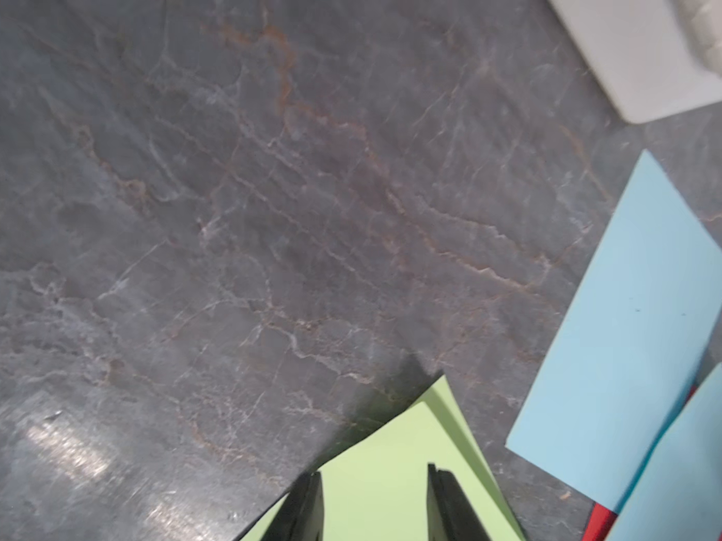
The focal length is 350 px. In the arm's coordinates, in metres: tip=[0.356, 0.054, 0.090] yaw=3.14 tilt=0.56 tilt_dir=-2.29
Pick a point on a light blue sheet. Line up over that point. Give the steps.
Light blue sheet: pixel (624, 355)
Spot straight below the gripper: (309, 405)
Offset right in the image ≈ 0.222 m
Offset up in the image ≈ 0.005 m
Image right, in the arm's axes = (cos(yaw), sin(yaw)) = (cos(3.14), sin(3.14)) = (-1.000, 0.002)
Image up, in the arm's axes = (-sin(yaw), cos(yaw)) = (-0.002, -1.000)
Move = offset right × image right + offset up × image up = 0.222 × (-1.000, 0.002) + 0.005 × (-0.002, -1.000) = (-0.222, -0.005) m
Target = tip + move = (0.356, 0.054) + (-0.222, -0.005) = (0.134, 0.049) m
Length of the move = √((-0.222)² + (-0.005)²) = 0.222 m
Lined up before the move (within 0.02 m)? 0.222 ≥ 0.02, so no
